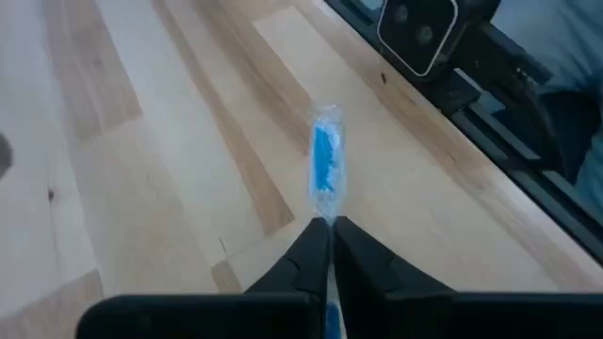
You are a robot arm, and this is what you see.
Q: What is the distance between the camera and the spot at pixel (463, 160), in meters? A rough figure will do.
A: Approximately 0.15 meters.
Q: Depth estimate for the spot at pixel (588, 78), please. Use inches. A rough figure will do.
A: Approximately 18 inches.
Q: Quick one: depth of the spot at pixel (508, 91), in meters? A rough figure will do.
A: Approximately 0.14 meters.
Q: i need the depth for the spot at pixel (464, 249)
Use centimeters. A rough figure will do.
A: Approximately 13 centimeters.
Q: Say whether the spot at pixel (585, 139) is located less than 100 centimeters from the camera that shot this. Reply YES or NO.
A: YES.
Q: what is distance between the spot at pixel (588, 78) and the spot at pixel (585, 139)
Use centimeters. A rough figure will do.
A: Approximately 10 centimeters.
